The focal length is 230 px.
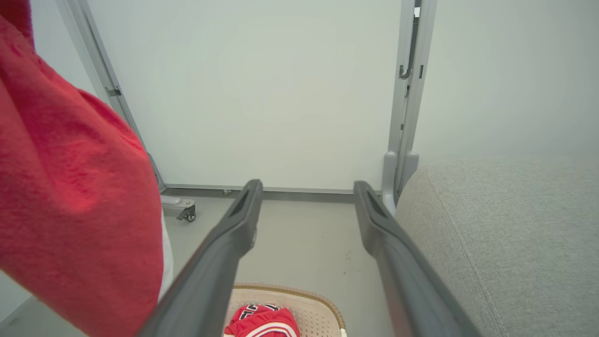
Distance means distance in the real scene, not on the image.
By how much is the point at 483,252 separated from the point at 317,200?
0.677 m

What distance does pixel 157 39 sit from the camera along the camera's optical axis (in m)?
0.718

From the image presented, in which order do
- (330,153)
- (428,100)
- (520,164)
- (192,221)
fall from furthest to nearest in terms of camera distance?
(192,221)
(330,153)
(428,100)
(520,164)

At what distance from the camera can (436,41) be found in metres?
0.590

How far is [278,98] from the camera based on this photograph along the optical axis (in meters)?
0.741

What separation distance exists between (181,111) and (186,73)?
14.2 centimetres

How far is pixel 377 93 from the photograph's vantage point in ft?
2.229

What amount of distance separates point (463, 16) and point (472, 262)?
598 mm

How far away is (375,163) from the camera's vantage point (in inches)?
31.01

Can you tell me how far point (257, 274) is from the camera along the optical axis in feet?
2.197

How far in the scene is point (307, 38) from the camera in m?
0.645

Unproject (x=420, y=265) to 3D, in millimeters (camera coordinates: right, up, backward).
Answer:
(35, -28, -66)

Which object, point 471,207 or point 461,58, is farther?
point 461,58

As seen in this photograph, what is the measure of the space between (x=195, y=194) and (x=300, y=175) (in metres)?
0.534

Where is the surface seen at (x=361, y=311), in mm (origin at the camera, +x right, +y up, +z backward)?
(151, -347, -551)

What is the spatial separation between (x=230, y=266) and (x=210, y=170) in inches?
36.44

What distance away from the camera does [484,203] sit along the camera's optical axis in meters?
0.339

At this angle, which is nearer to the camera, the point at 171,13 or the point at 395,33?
the point at 395,33

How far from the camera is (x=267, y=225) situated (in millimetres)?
840

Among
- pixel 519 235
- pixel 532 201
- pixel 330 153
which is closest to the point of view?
pixel 519 235

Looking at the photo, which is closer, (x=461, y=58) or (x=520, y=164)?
(x=520, y=164)

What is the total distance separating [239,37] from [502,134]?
0.831m

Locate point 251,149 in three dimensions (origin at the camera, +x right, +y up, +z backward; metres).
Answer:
(-0.174, 0.067, -0.853)
